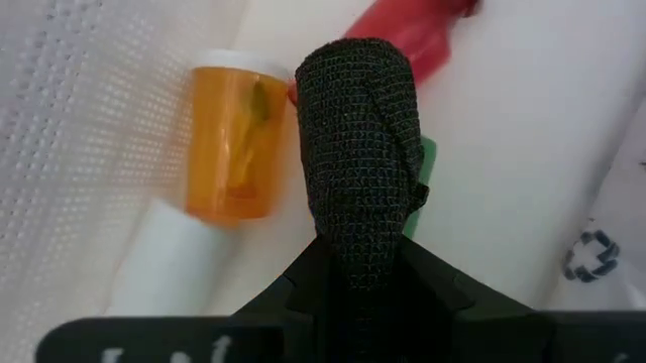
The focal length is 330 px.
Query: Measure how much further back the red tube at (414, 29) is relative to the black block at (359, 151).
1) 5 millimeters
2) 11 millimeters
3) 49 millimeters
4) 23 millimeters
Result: 3
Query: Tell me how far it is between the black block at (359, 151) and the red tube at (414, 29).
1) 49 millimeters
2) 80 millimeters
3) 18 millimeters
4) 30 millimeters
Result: 2
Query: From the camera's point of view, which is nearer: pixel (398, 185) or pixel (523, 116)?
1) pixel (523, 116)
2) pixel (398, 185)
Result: 2
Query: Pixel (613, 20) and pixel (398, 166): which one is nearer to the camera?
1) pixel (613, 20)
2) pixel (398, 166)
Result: 2
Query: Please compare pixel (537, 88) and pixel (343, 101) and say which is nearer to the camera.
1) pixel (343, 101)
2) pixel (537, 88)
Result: 1
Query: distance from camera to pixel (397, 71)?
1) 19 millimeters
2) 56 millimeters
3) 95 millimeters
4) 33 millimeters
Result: 3
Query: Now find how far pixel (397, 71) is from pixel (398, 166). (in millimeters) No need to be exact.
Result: 29 millimeters
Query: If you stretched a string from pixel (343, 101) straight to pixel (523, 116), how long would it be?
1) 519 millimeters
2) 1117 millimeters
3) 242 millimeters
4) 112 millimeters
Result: 4
